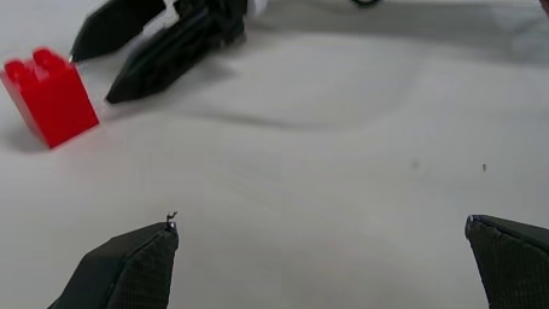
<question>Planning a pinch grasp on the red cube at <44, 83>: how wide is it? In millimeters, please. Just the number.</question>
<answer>35</answer>
